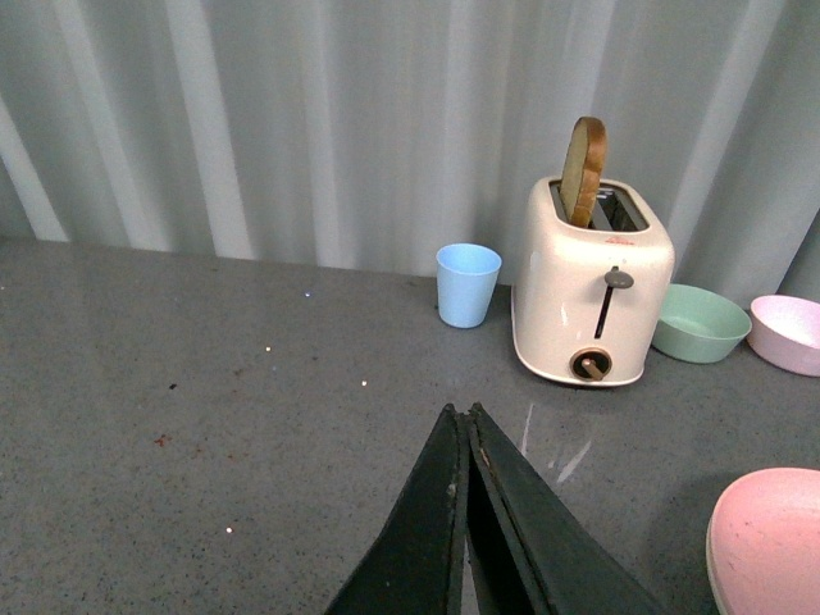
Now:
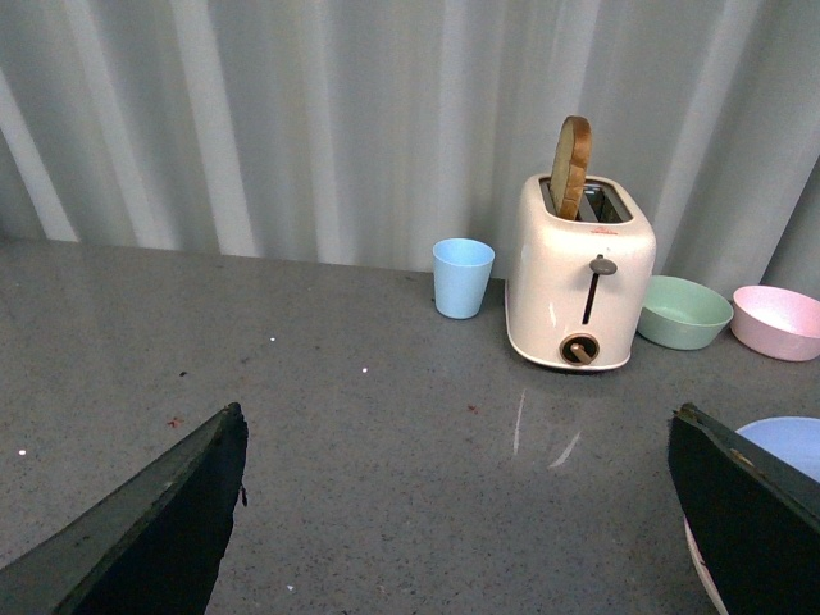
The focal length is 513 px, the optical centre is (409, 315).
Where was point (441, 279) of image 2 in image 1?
[444, 287]
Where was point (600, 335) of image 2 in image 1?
[613, 350]
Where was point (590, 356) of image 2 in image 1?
[601, 372]
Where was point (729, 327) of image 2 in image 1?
[746, 339]
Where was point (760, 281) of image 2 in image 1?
[777, 289]
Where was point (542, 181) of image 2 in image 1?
[552, 184]
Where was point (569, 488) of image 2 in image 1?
[581, 517]
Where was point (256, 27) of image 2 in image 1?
[253, 20]
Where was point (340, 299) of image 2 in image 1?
[339, 305]
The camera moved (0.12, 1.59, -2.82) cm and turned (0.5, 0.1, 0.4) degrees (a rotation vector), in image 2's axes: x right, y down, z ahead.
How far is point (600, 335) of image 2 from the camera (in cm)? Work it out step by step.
Same point in image 1: (613, 350)
Lens distortion: small
Corrected for the turn = (613, 350) rotated by (-0.5, -0.1, -0.4) degrees = (612, 353)
Shift in y = 353 - 335 = 18 px
Pixels from centre = 353 - 315 = 38 px
Depth = (focal length * move down - pixels from centre * move ahead) / shift = (513 * 1.59 - 38 * (-2.82)) / 18 = (815.67 - (-107.16)) / 18 = 922.83 / 18 = 51.3 cm
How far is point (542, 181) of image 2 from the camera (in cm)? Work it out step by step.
Same point in image 1: (552, 184)
Lens distortion: small
Corrected for the turn = (552, 184) rotated by (-0.5, -0.1, -0.4) degrees = (550, 188)
Shift in x = 550 - 542 = 8 px, too small to triangulate
Depth by eye: about 63.5 cm
